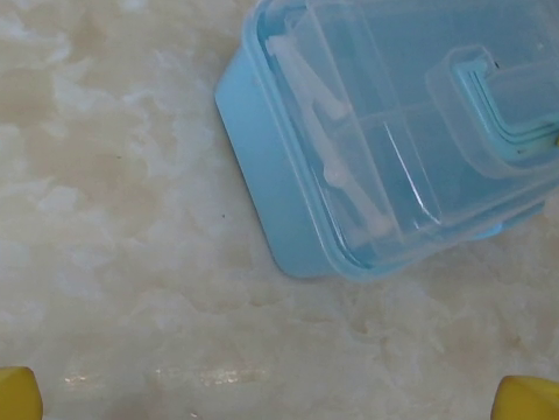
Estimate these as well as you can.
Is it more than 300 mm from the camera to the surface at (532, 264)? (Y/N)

Y

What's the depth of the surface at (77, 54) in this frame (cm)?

26.5 cm

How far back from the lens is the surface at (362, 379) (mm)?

296 mm

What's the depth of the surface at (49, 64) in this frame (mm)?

256 mm

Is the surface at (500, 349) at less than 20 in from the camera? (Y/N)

Y

